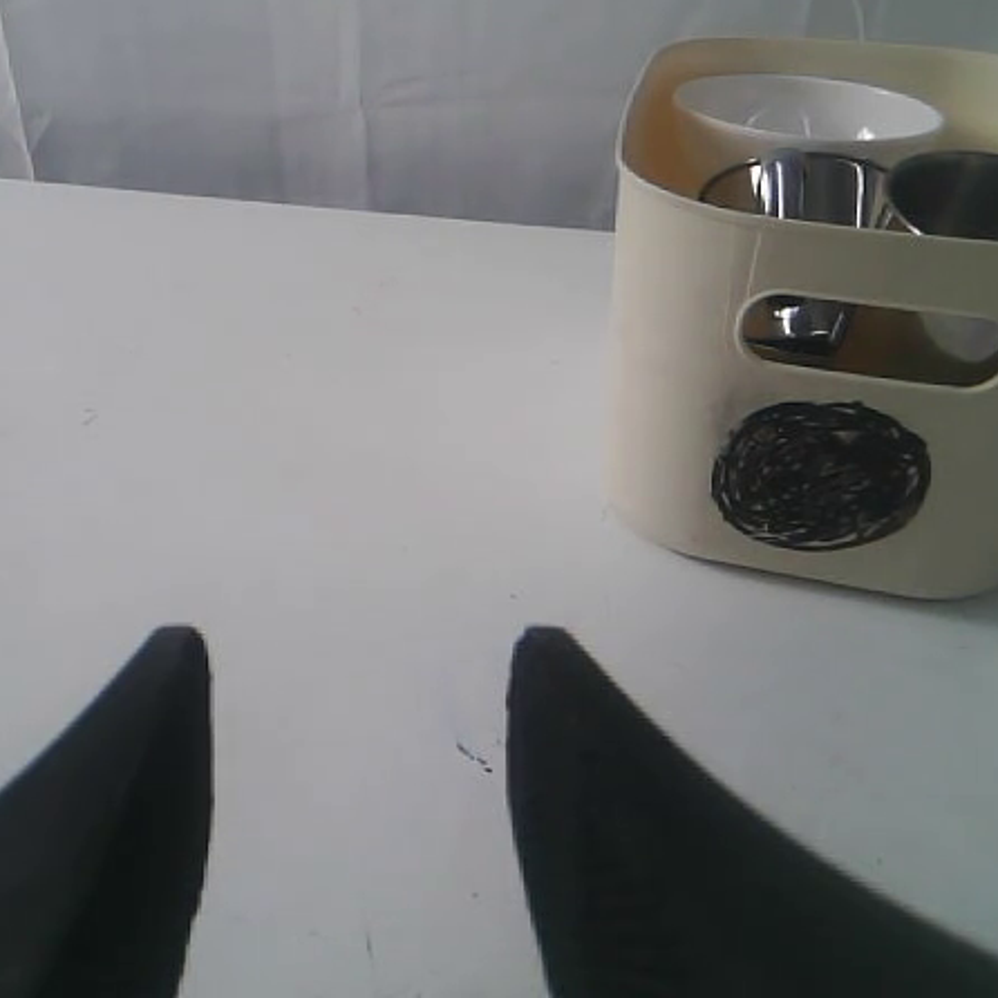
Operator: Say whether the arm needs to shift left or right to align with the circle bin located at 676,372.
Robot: Right
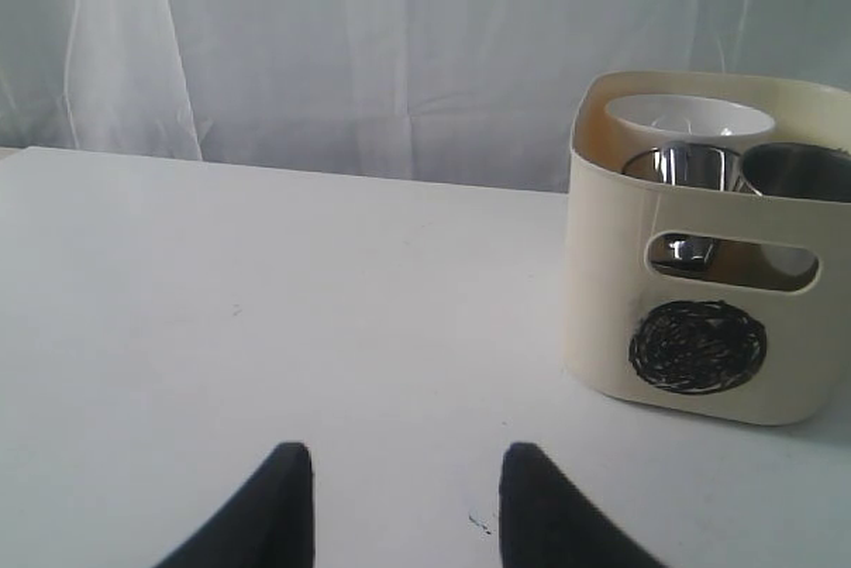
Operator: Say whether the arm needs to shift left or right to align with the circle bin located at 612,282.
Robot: Right
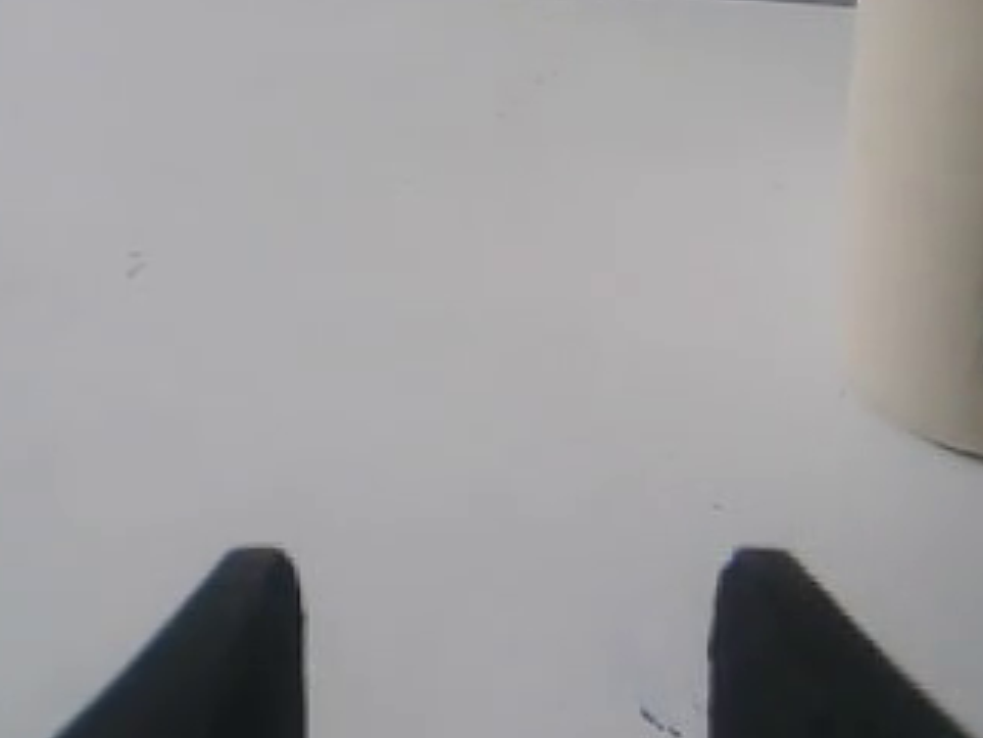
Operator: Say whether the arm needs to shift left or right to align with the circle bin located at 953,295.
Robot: Right
